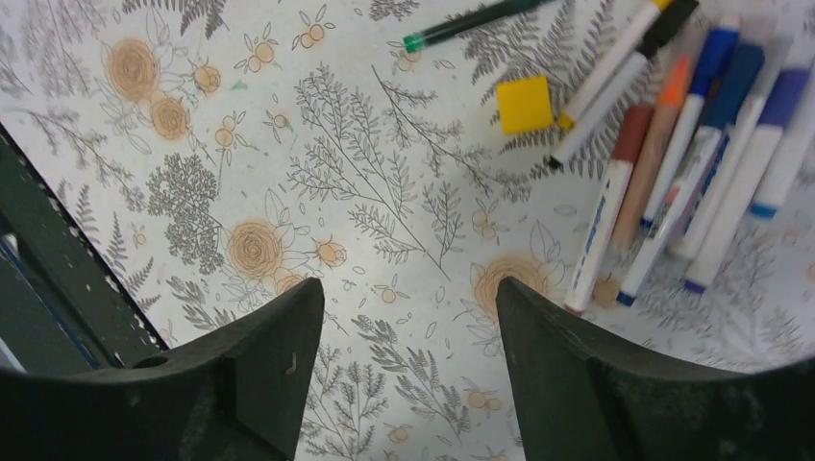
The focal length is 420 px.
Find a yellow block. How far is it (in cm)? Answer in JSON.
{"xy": [525, 106], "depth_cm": 21.4}
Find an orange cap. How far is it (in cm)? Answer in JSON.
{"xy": [672, 96], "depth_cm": 21.4}
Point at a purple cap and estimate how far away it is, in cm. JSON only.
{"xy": [793, 79], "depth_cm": 20.4}
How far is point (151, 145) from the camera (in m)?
0.286
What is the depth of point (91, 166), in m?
0.298
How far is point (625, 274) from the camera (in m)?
0.241
